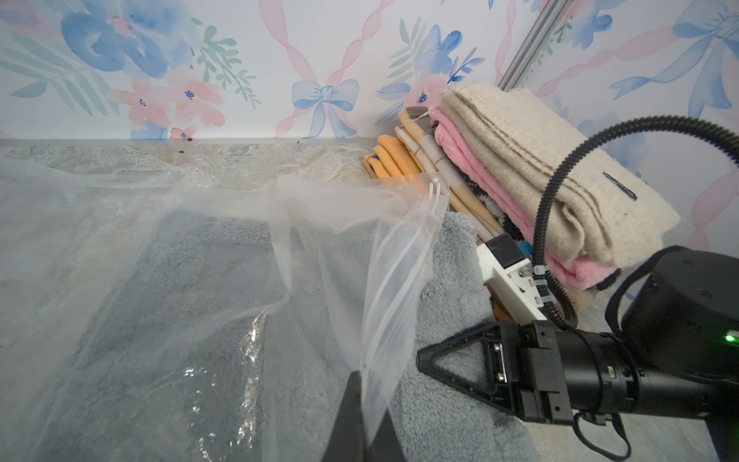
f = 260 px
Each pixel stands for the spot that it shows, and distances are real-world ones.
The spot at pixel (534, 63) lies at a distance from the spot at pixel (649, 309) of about 27.9 in.
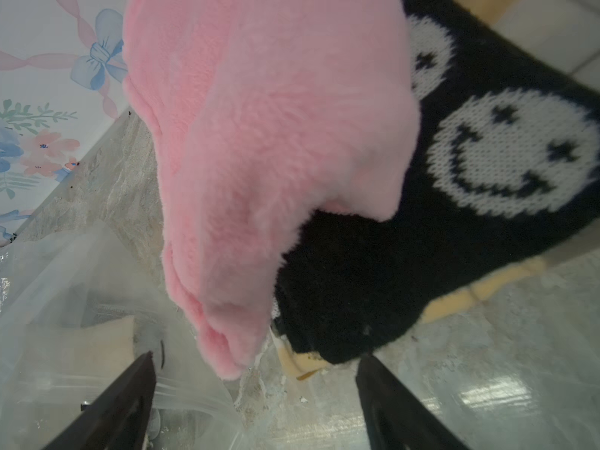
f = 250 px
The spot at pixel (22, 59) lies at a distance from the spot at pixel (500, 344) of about 27.9 in.
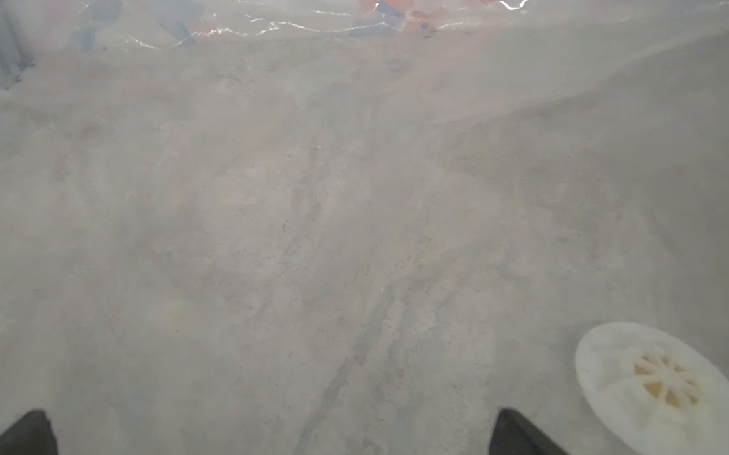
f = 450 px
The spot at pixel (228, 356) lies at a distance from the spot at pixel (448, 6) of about 14.9 in.
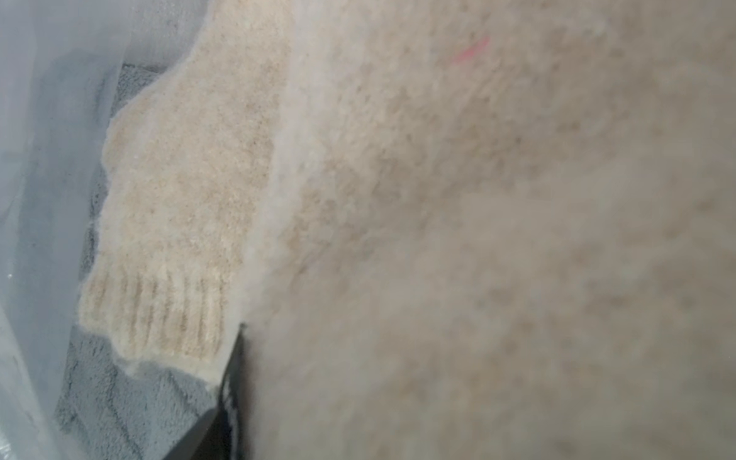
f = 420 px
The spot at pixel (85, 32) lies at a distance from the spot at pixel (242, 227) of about 18.8 in.
